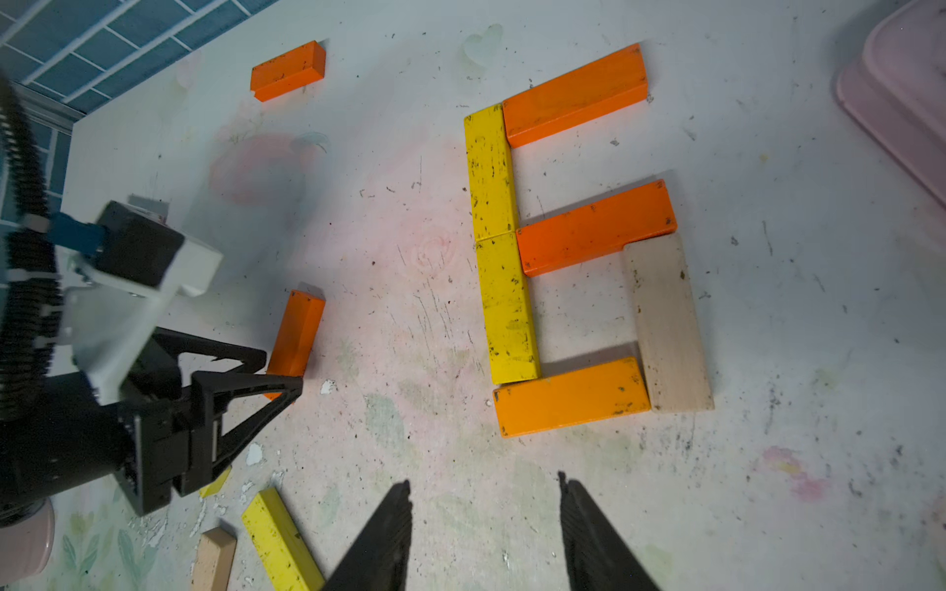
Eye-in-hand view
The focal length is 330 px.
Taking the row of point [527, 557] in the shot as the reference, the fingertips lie above it.
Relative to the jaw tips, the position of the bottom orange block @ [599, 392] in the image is higher.
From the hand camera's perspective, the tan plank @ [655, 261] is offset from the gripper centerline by 2.5 cm up.
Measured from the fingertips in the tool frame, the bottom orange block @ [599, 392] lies 6.8 cm right, 3.8 cm down and 8.6 cm forward.
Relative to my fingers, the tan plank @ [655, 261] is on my right.
